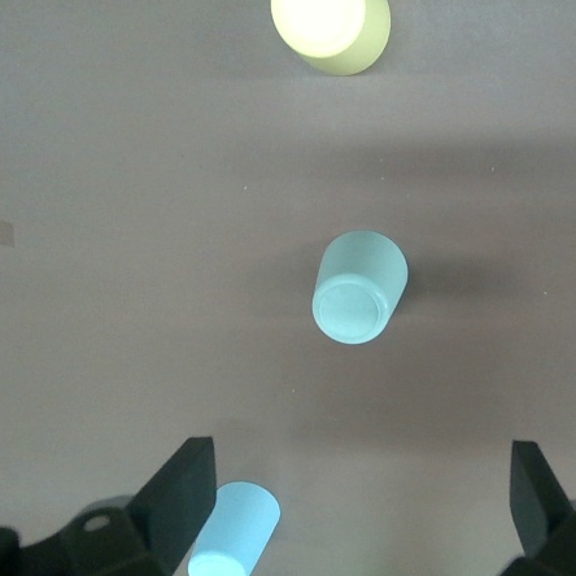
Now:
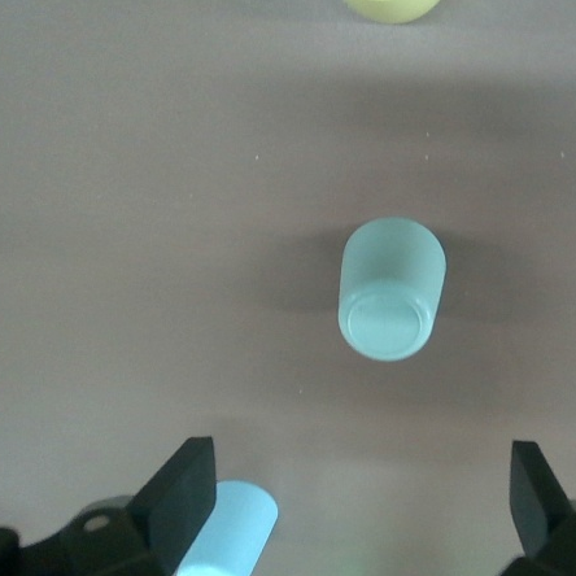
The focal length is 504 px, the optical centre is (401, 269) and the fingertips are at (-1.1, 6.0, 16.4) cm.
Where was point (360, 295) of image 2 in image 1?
[327, 288]
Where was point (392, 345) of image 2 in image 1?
[356, 329]
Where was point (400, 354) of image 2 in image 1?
[364, 338]
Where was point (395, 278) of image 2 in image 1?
[356, 273]
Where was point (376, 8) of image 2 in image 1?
[325, 64]
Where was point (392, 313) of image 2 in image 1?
[354, 302]
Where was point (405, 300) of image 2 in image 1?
[365, 291]
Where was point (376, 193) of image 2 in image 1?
[344, 211]
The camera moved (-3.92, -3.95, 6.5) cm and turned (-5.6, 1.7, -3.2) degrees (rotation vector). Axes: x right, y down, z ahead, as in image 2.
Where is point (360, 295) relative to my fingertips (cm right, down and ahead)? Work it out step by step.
Match in image 1: (327, 288)
Lens distortion: small
With the camera's turn undone = (327, 288) rotated by (5.6, -1.7, 3.2) degrees = (312, 234)
Parallax in y = 234 - 295 = -61 px
Pixels from centre = 234 - 269 = -35 px
Depth = (focal length * move down - pixels from centre * move ahead) / parallax = (504 * (-3.95) - (-35) * 6.5) / (-61) = (-1990.8 - (-227.5)) / (-61) = -1763.3 / (-61) = 28.9 cm
Right of the camera = (x - centre x) * depth / focal length = (360 - 401) * 28.9 / 504 = -2.4 cm
Down from the camera = (y - centre y) * depth / focal length = (295 - 269) * 28.9 / 504 = 1.5 cm
From the fingertips = (right, down, depth) - fingertips = (-2.4, 1.5, 28.9) - (-1.1, 6.0, 16.4) = (-1.3, -4.5, 12.5) cm
Is that point where the fingertips would close? no
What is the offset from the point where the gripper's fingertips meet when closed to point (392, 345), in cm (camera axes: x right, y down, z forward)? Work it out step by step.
Match in image 1: (356, 329)
Lens distortion: small
With the camera's turn undone = (356, 329) rotated by (5.6, -1.7, 3.2) degrees = (339, 277)
Parallax in y = 277 - 345 = -68 px
Pixels from centre = 277 - 269 = 8 px
Depth = (focal length * move down - pixels from centre * move ahead) / parallax = (504 * (-3.95) - 8 * 6.5) / (-68) = (-1990.8 - 52) / (-68) = -2042.8 / (-68) = 30.0 cm
Right of the camera = (x - centre x) * depth / focal length = (392 - 401) * 30.0 / 504 = -0.5 cm
Down from the camera = (y - centre y) * depth / focal length = (345 - 269) * 30.0 / 504 = 4.5 cm
From the fingertips = (right, down, depth) - fingertips = (-0.5, 4.5, 30.0) - (-1.1, 6.0, 16.4) = (0.6, -1.5, 13.6) cm
Is that point where the fingertips would close? no
